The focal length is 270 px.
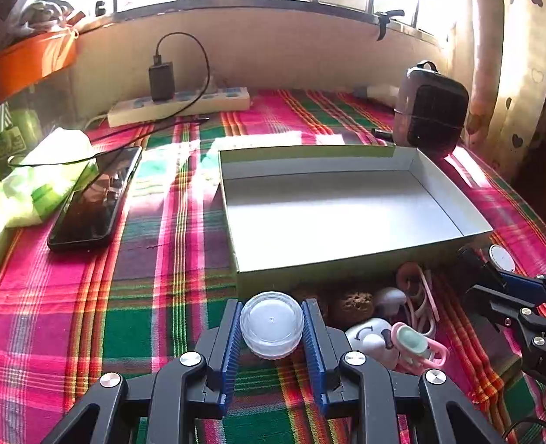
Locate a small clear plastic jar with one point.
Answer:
(272, 324)

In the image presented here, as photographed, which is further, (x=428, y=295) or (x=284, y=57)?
(x=284, y=57)

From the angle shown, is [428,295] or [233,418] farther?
[428,295]

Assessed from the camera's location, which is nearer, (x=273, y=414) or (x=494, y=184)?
(x=273, y=414)

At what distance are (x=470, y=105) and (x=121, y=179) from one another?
0.644 meters

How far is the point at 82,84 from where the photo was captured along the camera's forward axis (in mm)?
412

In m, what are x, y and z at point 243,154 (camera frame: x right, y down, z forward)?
(-0.029, -0.067, 0.260)

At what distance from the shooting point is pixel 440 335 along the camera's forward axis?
0.157 metres

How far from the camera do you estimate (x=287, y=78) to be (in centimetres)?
54.1

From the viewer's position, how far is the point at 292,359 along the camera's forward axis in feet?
0.481

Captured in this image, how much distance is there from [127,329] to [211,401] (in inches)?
4.78

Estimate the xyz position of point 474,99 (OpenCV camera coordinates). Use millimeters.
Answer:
(424, -267, 407)

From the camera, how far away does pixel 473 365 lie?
13.6cm

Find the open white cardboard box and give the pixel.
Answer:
(358, 247)

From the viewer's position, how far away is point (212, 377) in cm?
7.0

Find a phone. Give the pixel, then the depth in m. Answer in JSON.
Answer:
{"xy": [96, 200], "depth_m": 0.236}

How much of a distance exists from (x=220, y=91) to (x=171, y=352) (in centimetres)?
43.8

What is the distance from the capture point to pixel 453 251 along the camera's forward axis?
7.74 inches

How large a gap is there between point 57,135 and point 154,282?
24.6 centimetres

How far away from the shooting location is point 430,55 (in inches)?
20.90
